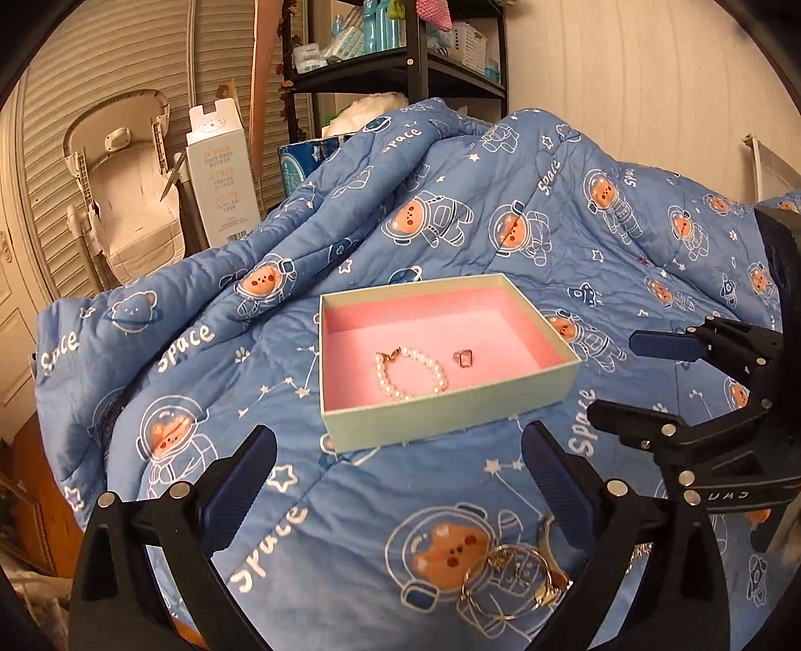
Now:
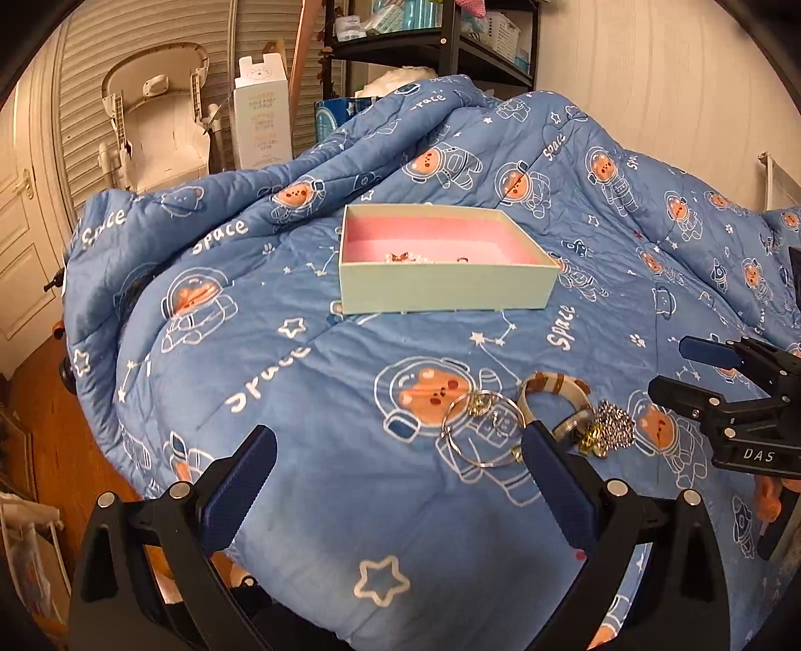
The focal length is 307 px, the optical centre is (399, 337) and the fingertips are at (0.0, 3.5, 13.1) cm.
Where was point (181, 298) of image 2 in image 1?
[156, 435]
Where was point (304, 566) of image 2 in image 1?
out of view
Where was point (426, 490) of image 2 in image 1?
out of view
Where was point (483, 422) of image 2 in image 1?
[504, 572]
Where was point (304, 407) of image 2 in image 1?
[314, 585]
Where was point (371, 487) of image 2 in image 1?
out of view
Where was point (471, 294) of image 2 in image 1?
[480, 410]
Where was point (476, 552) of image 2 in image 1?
out of view
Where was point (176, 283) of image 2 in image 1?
[147, 418]
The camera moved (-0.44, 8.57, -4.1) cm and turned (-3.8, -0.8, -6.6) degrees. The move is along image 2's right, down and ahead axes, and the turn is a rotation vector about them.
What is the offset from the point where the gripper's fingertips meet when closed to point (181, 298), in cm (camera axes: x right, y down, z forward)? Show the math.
In image 1: (156, 435)
Lens distortion: too large to triangulate
Estimated depth ≈ 24.0 cm
Right of the camera ≈ -21.1 cm
Down from the camera ≈ -3.8 cm
Offset = (right, down, depth) - fingertips = (-21.1, -3.8, 24.0) - (0.0, 3.5, 13.1) = (-21.1, -7.3, 10.9) cm
If I closed now, would that point be between the fingertips? no
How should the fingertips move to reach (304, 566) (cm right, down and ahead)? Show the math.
In image 1: out of view, so can't triangulate
Estimated depth ≈ 11.5 cm
Right of the camera ≈ -4.7 cm
Down from the camera ≈ 11.3 cm
Offset = (right, down, depth) - fingertips = (-4.7, 11.3, 11.5) - (0.0, 3.5, 13.1) = (-4.7, 7.8, -1.6) cm
If I closed now, would that point be between the fingertips? no
